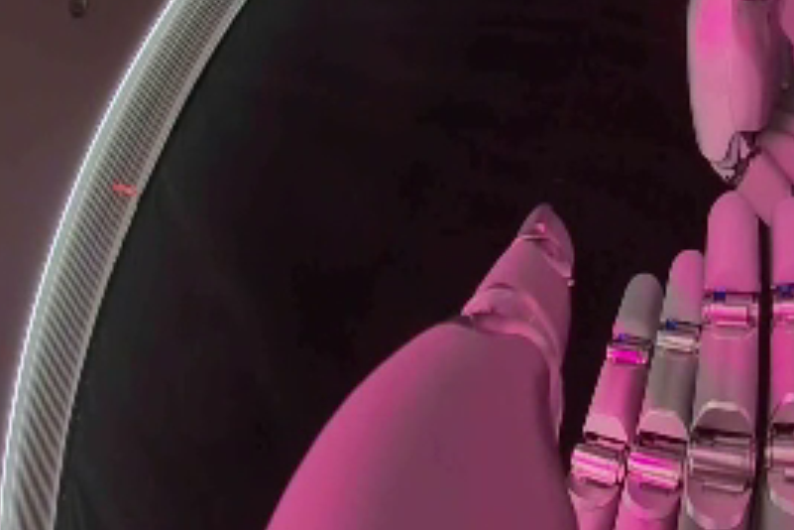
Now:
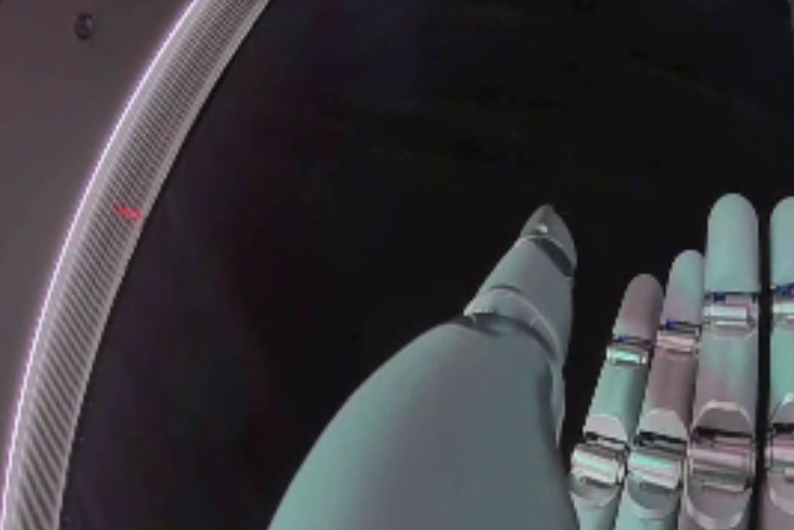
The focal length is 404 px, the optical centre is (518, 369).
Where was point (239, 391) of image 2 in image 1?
[238, 359]
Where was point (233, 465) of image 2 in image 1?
[232, 433]
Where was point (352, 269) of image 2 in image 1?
[349, 236]
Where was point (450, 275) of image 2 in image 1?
[445, 241]
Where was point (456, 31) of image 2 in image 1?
[450, 2]
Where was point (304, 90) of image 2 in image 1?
[299, 62]
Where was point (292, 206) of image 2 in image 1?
[289, 177]
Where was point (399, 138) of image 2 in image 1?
[395, 108]
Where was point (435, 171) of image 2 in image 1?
[430, 139]
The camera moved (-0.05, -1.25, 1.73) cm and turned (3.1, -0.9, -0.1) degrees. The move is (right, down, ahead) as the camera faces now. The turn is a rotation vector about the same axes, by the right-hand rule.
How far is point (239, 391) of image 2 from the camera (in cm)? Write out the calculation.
Same point in image 1: (238, 359)
Lens distortion: too large to triangulate
Depth ≈ 64.3 cm
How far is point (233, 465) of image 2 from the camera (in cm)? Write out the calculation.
Same point in image 1: (232, 433)
Lens distortion: too large to triangulate
Depth ≈ 61.8 cm
